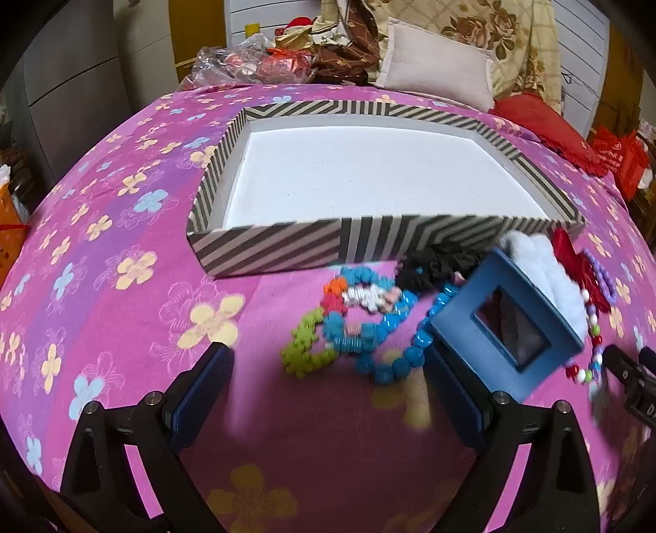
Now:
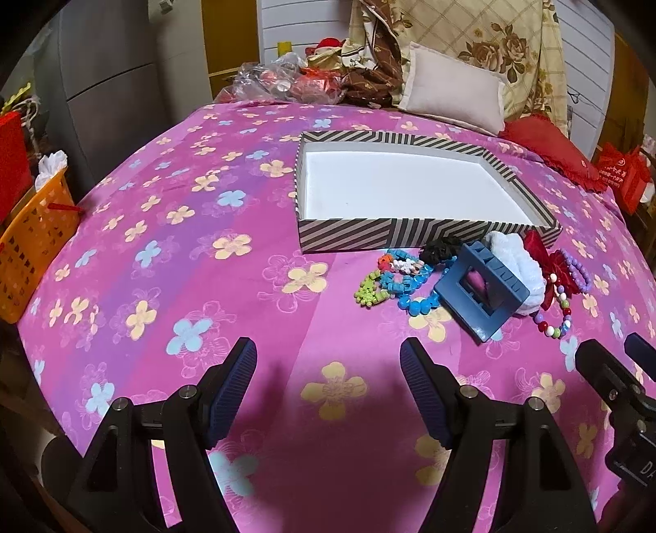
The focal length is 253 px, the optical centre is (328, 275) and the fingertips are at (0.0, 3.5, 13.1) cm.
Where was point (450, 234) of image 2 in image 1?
[445, 239]
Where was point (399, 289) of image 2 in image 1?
[354, 346]
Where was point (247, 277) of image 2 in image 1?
[141, 319]
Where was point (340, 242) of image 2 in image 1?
[263, 260]
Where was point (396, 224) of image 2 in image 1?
[351, 228]
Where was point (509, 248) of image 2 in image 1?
[539, 261]
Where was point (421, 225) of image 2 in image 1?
[397, 226]
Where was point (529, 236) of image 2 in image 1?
[557, 237]
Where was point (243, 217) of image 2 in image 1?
[155, 226]
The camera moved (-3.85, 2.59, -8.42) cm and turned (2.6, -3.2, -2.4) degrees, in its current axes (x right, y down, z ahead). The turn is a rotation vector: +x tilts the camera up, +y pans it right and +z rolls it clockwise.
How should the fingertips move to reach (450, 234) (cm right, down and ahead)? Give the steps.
In image 1: (445, 239)
Lens distortion: too large to triangulate
Depth by eye ≈ 21.5 cm
Right of the camera ≈ 11.5 cm
Down from the camera ≈ -3.8 cm
Offset = (right, down, depth) - fingertips = (11.5, -3.8, 21.5) - (0.0, 3.5, 13.1) = (11.5, -7.3, 8.4) cm
Would the fingertips close on that exact spot? no
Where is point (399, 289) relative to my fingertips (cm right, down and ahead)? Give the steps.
In image 1: (354, 346)
Lens distortion: small
Without the rotation = (354, 346) rotated by (-2.6, 3.2, 2.4) degrees = (366, 360)
Shift in y = 360 - 289 = 71 px
Pixels from centre = 360 - 275 = 85 px
Depth = (focal length × move down - pixels from centre × move ahead) / shift = (253 × 2.59 - 85 × (-8.42)) / 71 = (655.27 - (-715.7)) / 71 = 1370.97 / 71 = 19.3 cm
Right of the camera ≈ 5.6 cm
Down from the camera ≈ 1.1 cm
Offset = (right, down, depth) - fingertips = (5.6, 1.1, 19.3) - (0.0, 3.5, 13.1) = (5.6, -2.4, 6.2) cm
Would the fingertips close on that exact spot? no
